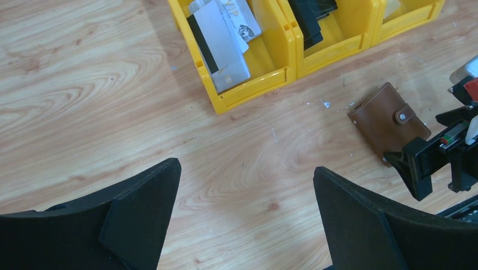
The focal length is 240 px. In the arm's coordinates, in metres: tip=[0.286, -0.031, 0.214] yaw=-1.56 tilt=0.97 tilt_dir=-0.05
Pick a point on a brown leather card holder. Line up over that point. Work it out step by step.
Brown leather card holder: pixel (389, 125)
Spot straight below the gripper: (231, 163)
Offset right in the picture ~ 0.227 m
Offset up in the picture ~ 0.058 m
Picture right, in the arm's axes = (cos(yaw), sin(yaw)) = (cos(-1.56), sin(-1.56)) = (0.011, -1.000)
Picture up, in the arm's axes = (-sin(yaw), cos(yaw)) = (1.000, 0.011)
Move = offset right * picture right + offset up * picture up = 0.227 * (0.011, -1.000) + 0.058 * (1.000, 0.011) = (0.060, -0.226) m
New position = tip + move = (0.286, -0.031) + (0.060, -0.226) = (0.346, -0.257) m
Distance to move = sqrt(0.060**2 + (-0.226)**2) = 0.234 m
Already lined up (within 0.02 m)? 0.234 >= 0.02, so no
